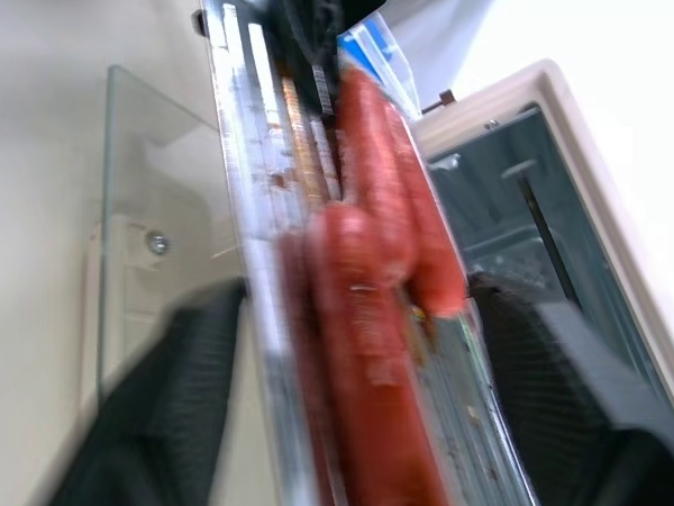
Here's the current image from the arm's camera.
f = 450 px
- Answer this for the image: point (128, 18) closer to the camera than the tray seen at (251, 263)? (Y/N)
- N
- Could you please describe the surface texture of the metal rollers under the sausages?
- The metal rollers look shiny, with brownish stains and residue on them.
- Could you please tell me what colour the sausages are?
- The sausages are red.
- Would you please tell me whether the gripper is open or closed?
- The gripper is open, with its two dark fingers spread apart.
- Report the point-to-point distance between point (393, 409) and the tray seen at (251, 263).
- roughly 42mm
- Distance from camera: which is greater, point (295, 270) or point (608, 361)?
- Point (295, 270) is the farther one.
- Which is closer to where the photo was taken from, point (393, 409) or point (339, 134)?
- Looks like point (393, 409).
